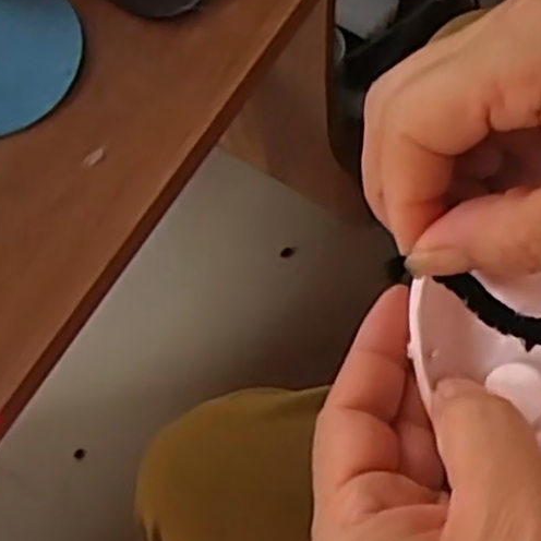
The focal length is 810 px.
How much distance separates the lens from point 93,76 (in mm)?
256

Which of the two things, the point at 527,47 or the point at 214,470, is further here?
the point at 214,470

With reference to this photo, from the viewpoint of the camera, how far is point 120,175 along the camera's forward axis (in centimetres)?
24.6

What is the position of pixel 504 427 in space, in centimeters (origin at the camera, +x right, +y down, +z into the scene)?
(5.6, 3.7, 19.6)

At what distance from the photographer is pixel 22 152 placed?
0.817ft

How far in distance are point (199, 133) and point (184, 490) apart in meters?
0.270

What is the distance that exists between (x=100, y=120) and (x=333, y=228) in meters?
0.743

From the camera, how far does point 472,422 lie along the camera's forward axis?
0.648 ft

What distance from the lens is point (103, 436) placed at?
0.931 meters

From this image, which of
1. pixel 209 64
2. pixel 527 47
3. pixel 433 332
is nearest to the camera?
pixel 527 47

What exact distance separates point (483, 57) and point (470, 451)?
0.301 feet

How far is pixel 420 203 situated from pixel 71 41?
126 millimetres

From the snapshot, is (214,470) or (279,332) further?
(279,332)

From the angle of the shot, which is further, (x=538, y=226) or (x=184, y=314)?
(x=184, y=314)

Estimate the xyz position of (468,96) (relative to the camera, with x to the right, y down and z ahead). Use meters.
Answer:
(0.046, -0.040, 0.186)

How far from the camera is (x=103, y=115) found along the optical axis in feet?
0.826

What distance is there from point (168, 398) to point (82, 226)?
2.440 feet

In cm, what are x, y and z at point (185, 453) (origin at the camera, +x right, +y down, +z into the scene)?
(-4.8, 10.4, 47.2)

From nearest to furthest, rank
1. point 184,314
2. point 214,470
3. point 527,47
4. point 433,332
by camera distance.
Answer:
point 527,47 < point 433,332 < point 214,470 < point 184,314

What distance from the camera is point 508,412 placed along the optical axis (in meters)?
0.199

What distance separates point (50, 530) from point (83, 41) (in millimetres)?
744

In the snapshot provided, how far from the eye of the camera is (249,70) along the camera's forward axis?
254 mm

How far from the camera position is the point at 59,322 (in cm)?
23.5
